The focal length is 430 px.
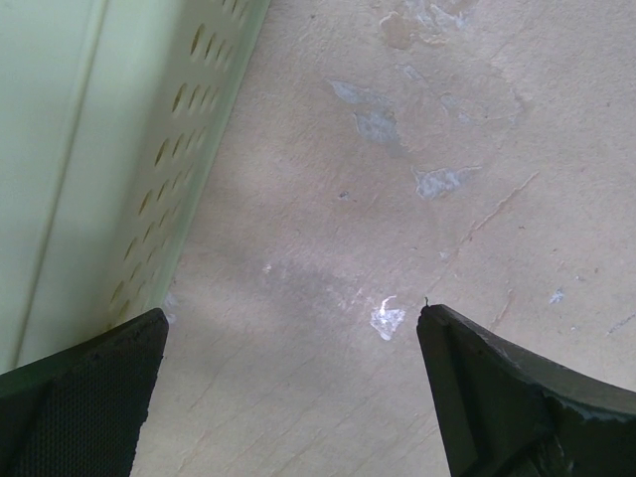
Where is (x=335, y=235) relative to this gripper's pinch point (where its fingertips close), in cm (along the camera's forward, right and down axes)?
(4.0, 1.4, -2.8)

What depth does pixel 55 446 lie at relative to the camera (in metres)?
0.083

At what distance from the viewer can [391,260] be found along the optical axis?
0.194 m

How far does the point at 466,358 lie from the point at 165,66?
0.099m

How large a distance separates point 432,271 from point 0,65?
169mm

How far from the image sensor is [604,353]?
0.221 m

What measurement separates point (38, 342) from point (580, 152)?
0.682ft

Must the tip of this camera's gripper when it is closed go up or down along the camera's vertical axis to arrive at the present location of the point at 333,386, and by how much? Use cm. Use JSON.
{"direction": "down", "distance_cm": 4.8}

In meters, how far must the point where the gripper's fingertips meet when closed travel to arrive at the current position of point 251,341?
0.064

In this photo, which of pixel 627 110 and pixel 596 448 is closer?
pixel 596 448

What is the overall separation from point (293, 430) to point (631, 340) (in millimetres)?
184

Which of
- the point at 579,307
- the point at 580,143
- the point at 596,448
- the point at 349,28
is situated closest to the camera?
the point at 596,448

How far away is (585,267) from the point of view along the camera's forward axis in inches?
7.98

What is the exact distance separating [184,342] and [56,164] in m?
0.131

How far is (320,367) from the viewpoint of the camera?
21.1 centimetres

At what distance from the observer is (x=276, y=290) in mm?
195

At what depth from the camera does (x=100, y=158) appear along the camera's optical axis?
0.087 meters

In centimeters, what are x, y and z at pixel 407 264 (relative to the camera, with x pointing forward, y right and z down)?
(19.5, 4.1, 1.2)

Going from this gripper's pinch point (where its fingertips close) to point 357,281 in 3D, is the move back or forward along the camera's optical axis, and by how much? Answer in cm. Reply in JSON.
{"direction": "forward", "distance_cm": 4.8}

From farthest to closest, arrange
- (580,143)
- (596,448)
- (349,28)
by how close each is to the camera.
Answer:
(580,143), (349,28), (596,448)

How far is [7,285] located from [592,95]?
0.697 ft

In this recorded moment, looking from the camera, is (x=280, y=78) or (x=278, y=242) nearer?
(x=280, y=78)

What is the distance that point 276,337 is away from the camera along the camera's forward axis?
203mm

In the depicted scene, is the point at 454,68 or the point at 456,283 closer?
the point at 454,68

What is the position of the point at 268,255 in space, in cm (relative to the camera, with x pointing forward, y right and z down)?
(18.9, -2.2, 0.8)

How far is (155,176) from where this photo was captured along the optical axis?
0.361ft

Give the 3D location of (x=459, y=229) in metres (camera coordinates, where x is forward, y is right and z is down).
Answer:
(0.191, 0.064, -0.004)
